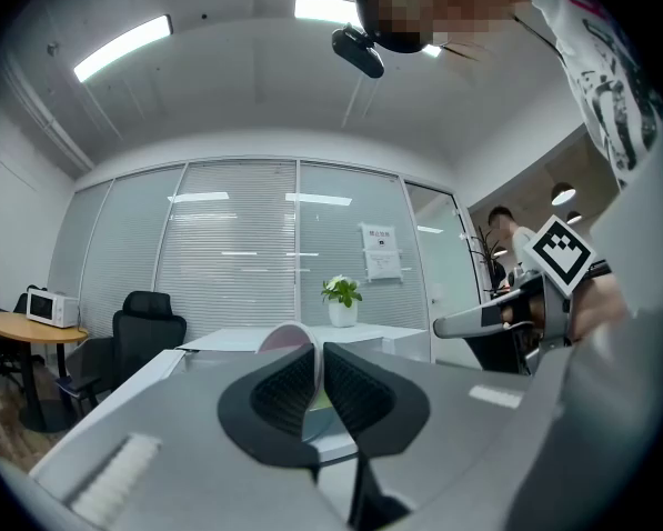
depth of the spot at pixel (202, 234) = 104 cm
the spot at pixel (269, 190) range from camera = 128 cm
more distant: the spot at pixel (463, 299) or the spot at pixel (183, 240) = the spot at pixel (463, 299)
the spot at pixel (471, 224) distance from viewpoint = 197 cm
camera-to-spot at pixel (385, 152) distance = 183 cm
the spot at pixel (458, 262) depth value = 178 cm
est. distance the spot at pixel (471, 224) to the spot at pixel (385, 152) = 155 cm
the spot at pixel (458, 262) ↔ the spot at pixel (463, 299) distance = 44 cm
